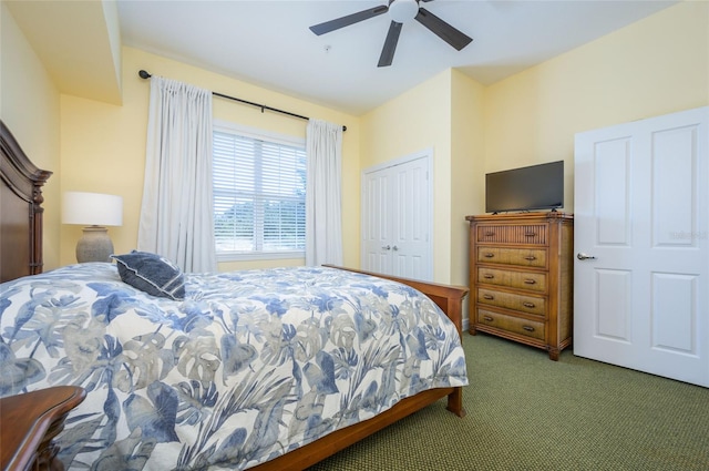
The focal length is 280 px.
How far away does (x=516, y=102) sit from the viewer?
3.18 m

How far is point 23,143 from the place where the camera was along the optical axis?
1.75m

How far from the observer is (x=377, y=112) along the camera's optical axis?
4008mm

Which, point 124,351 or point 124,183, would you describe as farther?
point 124,183

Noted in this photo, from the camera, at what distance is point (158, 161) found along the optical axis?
275 centimetres

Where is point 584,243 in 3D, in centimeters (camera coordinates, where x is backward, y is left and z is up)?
(-246, -200, -7)

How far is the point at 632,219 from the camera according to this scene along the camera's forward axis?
2.24 metres

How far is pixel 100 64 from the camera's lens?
6.88 feet

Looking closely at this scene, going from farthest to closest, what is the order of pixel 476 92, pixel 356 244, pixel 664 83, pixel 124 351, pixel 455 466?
pixel 356 244 > pixel 476 92 > pixel 664 83 > pixel 455 466 > pixel 124 351

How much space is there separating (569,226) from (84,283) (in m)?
3.38

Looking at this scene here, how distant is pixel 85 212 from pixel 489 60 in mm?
3869

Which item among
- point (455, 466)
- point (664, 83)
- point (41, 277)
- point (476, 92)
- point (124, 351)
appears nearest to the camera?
point (124, 351)

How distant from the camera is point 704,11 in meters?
2.09

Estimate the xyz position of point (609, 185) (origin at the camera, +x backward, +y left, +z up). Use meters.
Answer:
(-2.34, -2.11, 0.41)

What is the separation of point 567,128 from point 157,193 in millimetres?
4070

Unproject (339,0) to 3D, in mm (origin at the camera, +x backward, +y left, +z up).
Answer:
(-2170, 115, 1804)

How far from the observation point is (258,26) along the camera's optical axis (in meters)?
2.45

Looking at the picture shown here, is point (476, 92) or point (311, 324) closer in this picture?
point (311, 324)

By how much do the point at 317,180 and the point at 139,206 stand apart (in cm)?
196

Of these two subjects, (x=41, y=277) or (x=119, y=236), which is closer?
(x=41, y=277)

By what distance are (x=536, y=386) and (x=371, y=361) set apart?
4.67 ft

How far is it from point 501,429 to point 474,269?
1.74 m

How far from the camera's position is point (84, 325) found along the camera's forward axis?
87 centimetres
